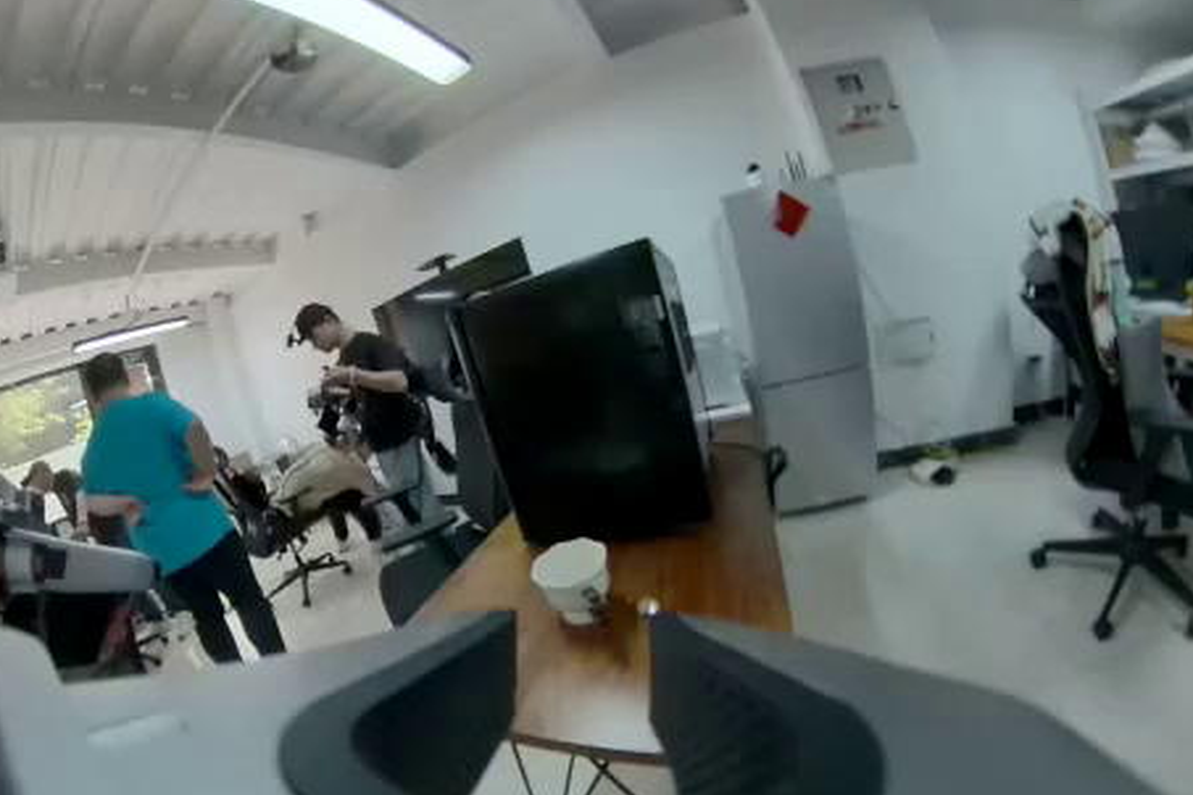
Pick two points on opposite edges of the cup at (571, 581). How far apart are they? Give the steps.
True size: about 11.7 cm
Edges: (565, 543), (579, 626)
Apparent size = sqrt((579 - 565)^2 + (626 - 543)^2) = 84 px
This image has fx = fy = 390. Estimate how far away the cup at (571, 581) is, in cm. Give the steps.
Depth = focal length * true size / apparent size = 390 * 11.7 / 84 = 54.3 cm
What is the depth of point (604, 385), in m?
0.605
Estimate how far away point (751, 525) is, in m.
0.610
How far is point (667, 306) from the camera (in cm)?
54.3
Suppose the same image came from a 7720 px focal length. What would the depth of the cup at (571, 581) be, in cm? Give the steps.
Depth = focal length * true size / apparent size = 7720 * 11.7 / 84 = 1075.3 cm
